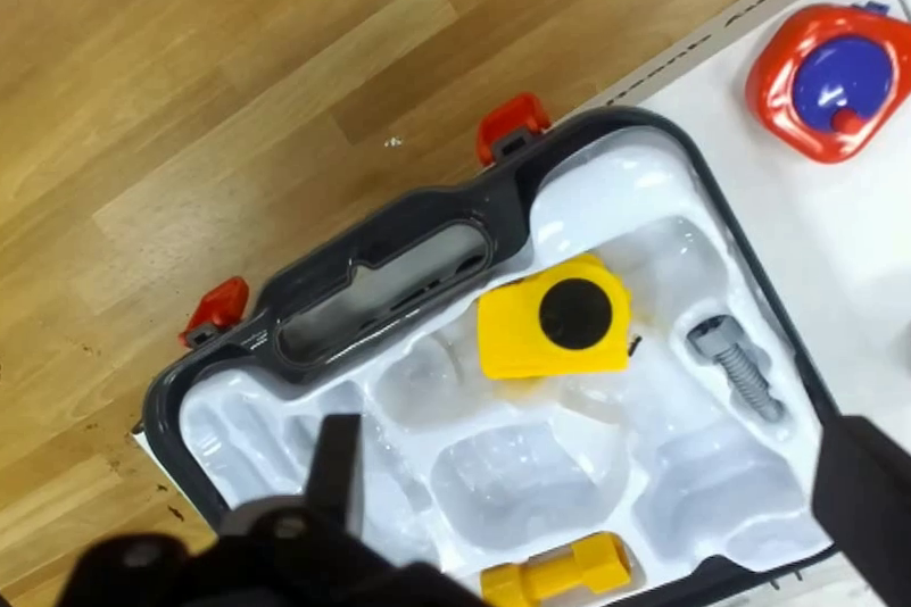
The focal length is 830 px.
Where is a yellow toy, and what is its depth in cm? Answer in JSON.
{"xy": [556, 315], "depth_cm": 34.8}
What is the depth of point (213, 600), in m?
0.11
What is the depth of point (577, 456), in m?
0.38
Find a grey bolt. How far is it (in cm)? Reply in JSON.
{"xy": [718, 335], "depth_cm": 32.9}
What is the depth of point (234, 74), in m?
0.48
